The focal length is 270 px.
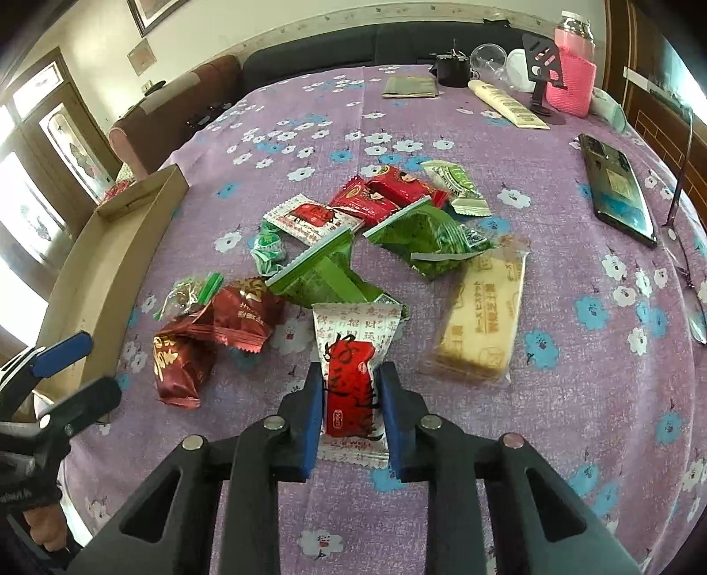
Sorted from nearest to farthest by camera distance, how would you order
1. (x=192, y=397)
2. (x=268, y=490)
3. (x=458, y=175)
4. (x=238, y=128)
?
(x=268, y=490)
(x=192, y=397)
(x=458, y=175)
(x=238, y=128)

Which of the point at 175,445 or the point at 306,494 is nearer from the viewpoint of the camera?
the point at 306,494

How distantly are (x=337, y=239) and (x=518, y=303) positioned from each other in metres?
0.101

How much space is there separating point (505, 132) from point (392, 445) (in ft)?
1.017

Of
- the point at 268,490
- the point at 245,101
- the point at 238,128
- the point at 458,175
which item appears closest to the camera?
the point at 268,490

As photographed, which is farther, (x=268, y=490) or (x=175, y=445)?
(x=175, y=445)

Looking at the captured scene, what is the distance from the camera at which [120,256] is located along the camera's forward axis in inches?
9.39

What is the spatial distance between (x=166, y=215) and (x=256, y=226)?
0.469 feet

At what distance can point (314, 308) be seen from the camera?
12.0 centimetres

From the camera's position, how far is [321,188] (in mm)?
217

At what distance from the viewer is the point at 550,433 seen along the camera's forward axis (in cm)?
9.3

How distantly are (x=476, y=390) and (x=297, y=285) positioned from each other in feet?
0.334

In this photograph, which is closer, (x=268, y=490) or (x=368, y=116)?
(x=268, y=490)

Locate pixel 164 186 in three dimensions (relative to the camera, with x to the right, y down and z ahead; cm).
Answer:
(-21.4, -12.7, 23.3)

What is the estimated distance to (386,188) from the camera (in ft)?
0.578

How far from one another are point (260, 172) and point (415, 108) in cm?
20.8

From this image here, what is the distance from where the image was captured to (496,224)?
0.162m

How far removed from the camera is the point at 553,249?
0.469 feet

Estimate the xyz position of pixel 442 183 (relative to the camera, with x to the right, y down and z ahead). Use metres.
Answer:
(0.064, -0.082, 0.174)

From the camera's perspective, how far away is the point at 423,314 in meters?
0.141

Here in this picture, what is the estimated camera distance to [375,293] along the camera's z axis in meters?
0.131

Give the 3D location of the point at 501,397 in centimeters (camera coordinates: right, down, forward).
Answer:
(7.1, 4.7, 11.0)

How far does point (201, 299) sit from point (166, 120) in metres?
1.430
